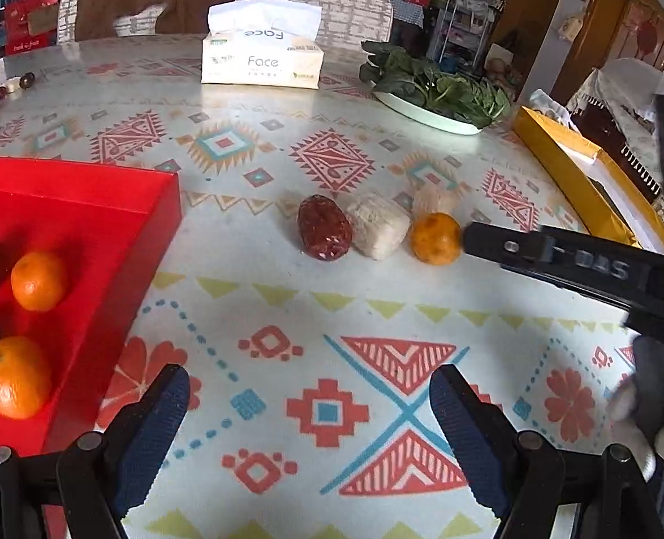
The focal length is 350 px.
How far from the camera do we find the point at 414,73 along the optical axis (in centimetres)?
36.9

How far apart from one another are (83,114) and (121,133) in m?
0.082

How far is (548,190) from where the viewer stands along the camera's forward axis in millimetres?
363

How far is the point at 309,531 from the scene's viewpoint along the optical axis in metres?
0.110

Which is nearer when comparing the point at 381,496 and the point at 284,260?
the point at 381,496

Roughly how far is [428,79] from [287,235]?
295mm

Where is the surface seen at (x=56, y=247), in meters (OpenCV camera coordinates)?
(-0.166, -0.014, 0.163)

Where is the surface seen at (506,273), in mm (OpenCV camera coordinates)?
(131, 2, 238)

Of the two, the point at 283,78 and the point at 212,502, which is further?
the point at 283,78

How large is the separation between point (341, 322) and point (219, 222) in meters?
0.098

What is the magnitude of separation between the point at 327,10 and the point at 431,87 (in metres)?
0.556

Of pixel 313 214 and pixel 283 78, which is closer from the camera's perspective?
pixel 313 214

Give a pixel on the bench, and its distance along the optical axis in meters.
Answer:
[311, 321], 0.177 meters

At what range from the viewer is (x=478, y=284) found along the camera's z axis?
22.3cm

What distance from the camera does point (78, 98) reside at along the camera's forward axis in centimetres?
29.4

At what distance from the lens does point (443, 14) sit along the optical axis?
2.923 m

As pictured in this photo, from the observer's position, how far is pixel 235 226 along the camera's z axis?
208 millimetres

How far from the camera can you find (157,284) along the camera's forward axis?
169mm
